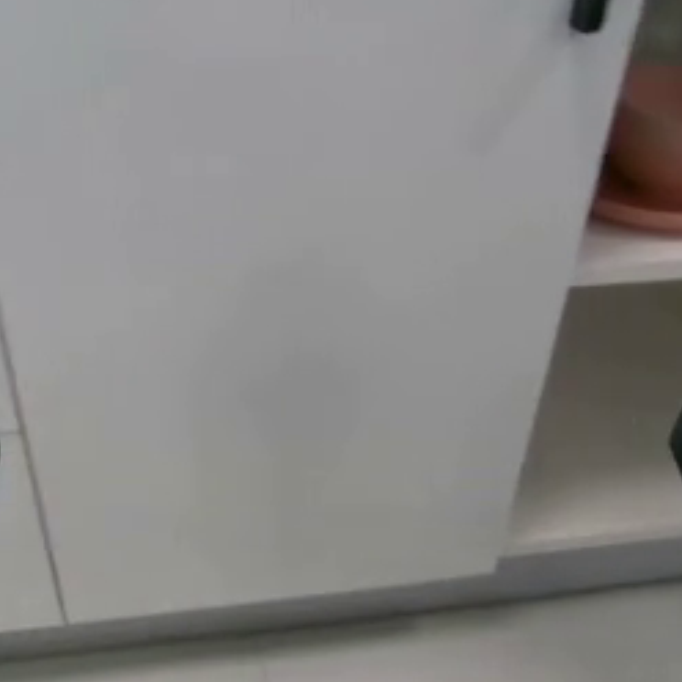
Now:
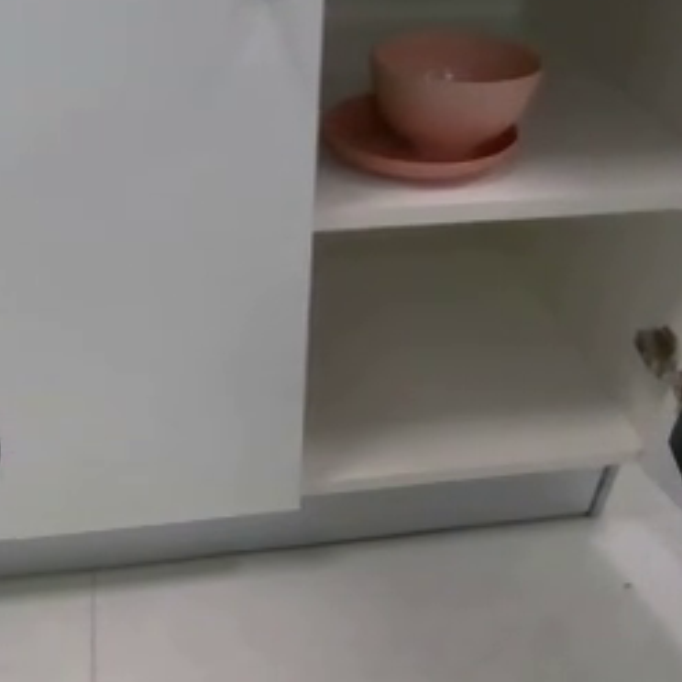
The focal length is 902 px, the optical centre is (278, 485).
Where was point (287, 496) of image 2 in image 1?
[485, 557]
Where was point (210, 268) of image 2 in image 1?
[454, 328]
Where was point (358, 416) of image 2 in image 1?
[542, 468]
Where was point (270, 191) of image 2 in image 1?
[532, 247]
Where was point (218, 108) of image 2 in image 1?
[495, 161]
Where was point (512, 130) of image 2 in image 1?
out of view
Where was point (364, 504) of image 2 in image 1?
[547, 561]
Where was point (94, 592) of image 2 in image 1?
[267, 657]
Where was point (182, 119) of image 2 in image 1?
[456, 173]
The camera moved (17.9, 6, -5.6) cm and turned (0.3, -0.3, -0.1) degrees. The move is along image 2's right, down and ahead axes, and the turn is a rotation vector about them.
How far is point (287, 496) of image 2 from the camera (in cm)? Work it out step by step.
In image 1: (485, 557)
Lens distortion: small
Corrected for the turn = (485, 557) rotated by (-0.3, 0.3, 0.1) degrees = (490, 562)
Parallax in x = 490 - 287 = 203 px
Pixels from centre = 490 - 278 = 212 px
Depth = (focal length * move right - pixels from centre * move ahead) / parallax = (902 * 17.9 - 212 * (-5.6)) / 203 = (16145.8 - (-1187.2)) / 203 = 17333 / 203 = 85.4 cm
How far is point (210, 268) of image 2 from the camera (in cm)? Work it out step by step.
In image 1: (454, 328)
Lens distortion: small
Corrected for the turn = (454, 328) rotated by (-0.3, 0.3, 0.1) degrees = (459, 333)
Parallax in x = 459 - 210 = 249 px
Pixels from centre = 459 - 278 = 181 px
Depth = (focal length * move right - pixels from centre * move ahead) / parallax = (902 * 17.9 - 181 * (-5.6)) / 249 = (16145.8 - (-1013.6)) / 249 = 17159.4 / 249 = 68.9 cm
